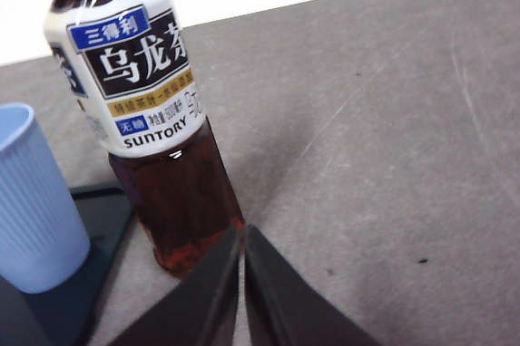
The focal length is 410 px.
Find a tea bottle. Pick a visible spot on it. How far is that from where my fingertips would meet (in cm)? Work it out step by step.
Where the fingertips would meet: at (242, 239), depth ≈ 12.3 cm
Tea bottle: at (142, 114), depth ≈ 19.3 cm
Forward = object depth - fingertip depth = 19.3 - 12.3 = 7.0 cm
Right of the fingertips ≈ -4.7 cm
Down from the fingertips ≈ -4.2 cm
Total distance = sqrt(forward^2 + right^2 + down^2) = sqrt(7.0^2 + (-4.7)^2 + (-4.2)^2) = 9.4 cm
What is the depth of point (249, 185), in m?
0.326
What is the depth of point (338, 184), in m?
0.304
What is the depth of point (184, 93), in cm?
20.2
